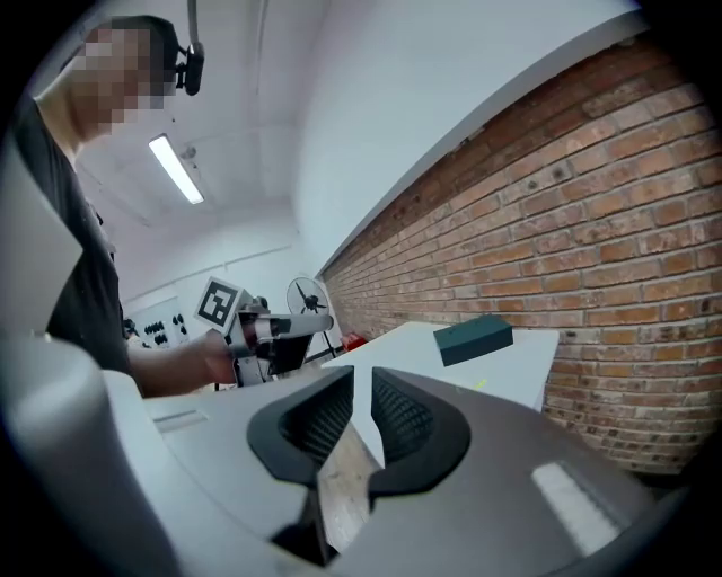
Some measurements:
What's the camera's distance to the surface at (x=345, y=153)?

86.4 cm

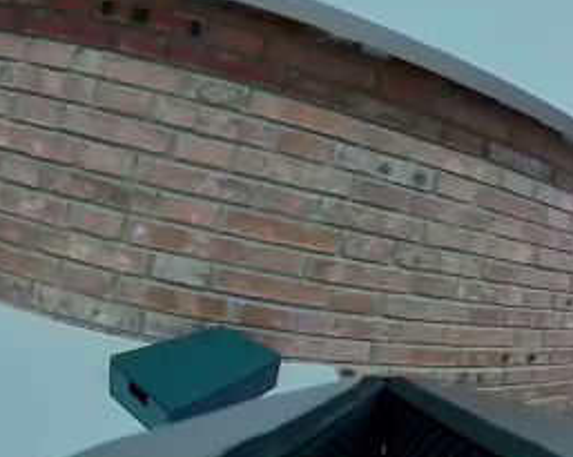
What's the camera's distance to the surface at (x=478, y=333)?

74.2 cm

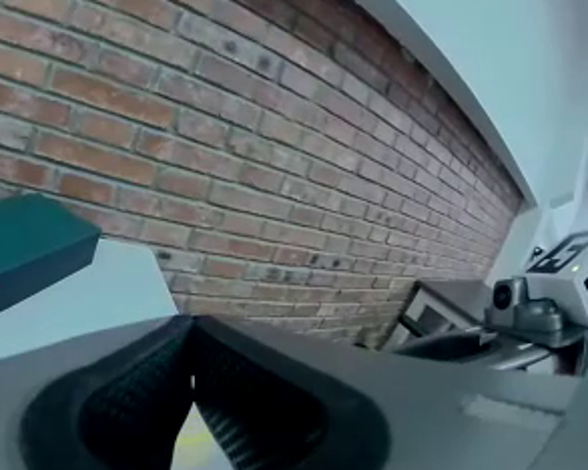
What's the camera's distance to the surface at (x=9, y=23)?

24.8 cm

